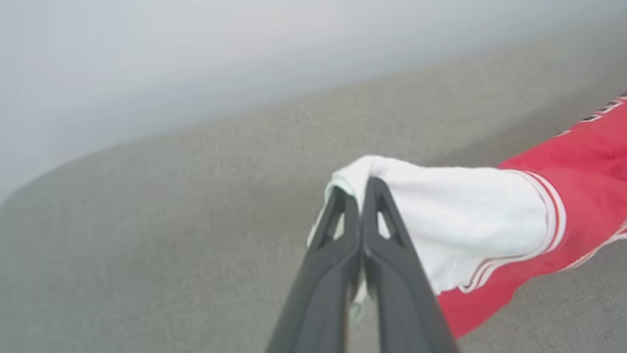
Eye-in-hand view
Which is nearer in depth, point [337, 124] or point [218, 273]? point [218, 273]
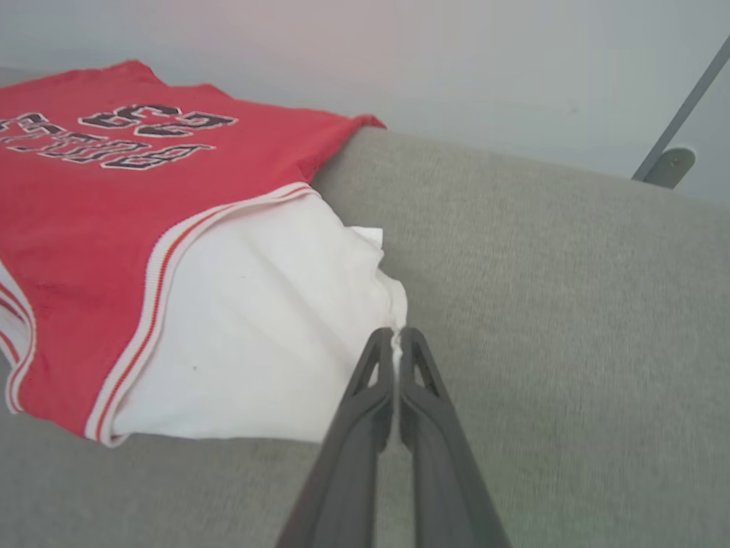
Which is nearer in depth, point [404, 145] or point [512, 224]? point [512, 224]
